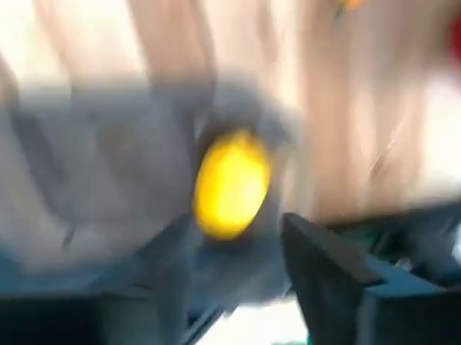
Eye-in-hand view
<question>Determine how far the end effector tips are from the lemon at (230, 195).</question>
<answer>7.8 cm</answer>
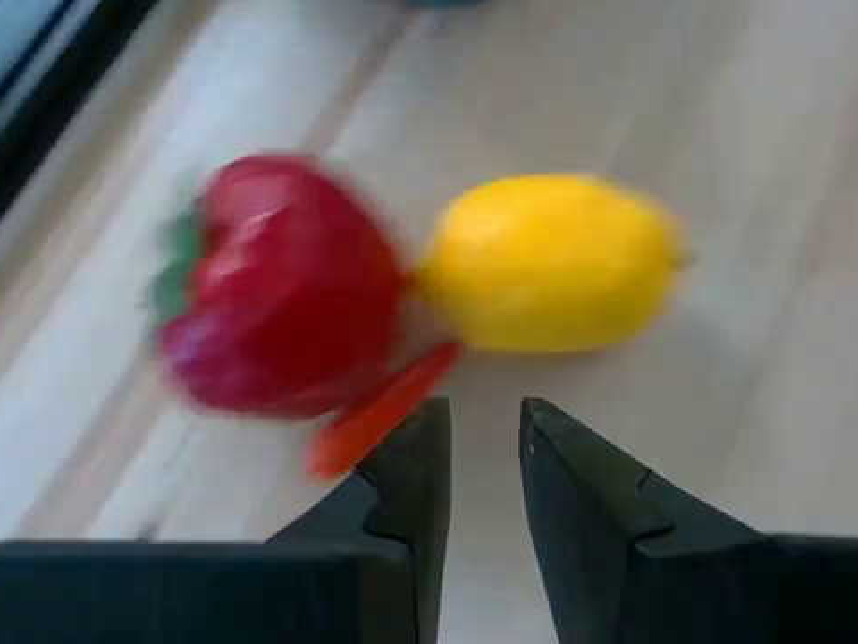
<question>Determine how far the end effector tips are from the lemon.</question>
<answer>4.6 cm</answer>
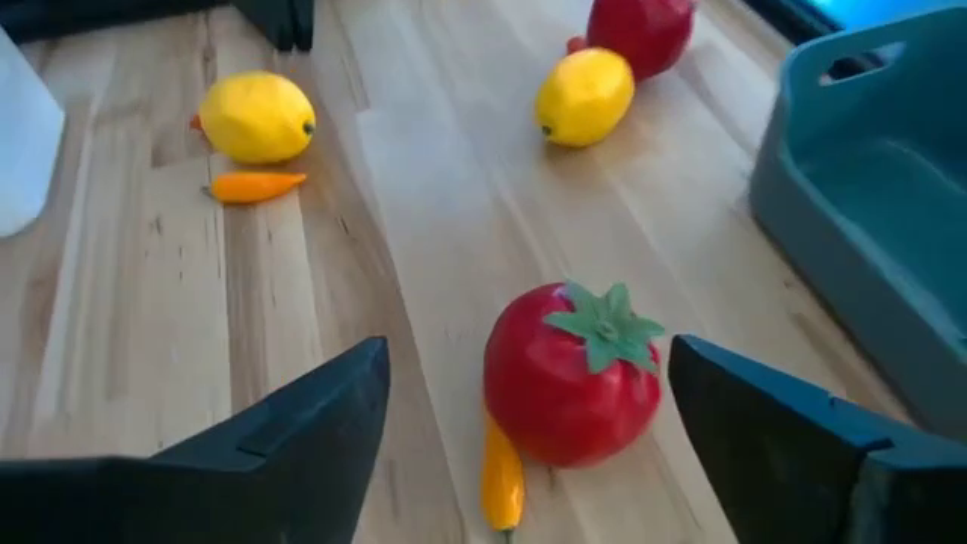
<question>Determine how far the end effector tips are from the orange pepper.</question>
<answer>10.8 cm</answer>
